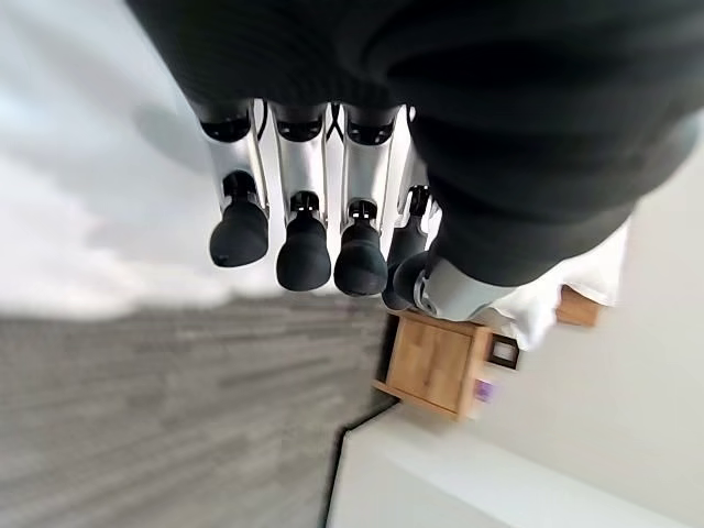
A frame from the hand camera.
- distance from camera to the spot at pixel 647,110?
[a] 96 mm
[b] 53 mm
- b
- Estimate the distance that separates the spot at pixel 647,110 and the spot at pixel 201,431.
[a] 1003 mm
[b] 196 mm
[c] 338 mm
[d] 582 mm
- a
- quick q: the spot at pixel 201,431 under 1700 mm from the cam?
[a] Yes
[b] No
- a
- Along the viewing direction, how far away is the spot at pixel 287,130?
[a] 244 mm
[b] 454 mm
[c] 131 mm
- c
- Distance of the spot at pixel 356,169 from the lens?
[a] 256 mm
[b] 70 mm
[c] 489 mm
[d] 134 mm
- d
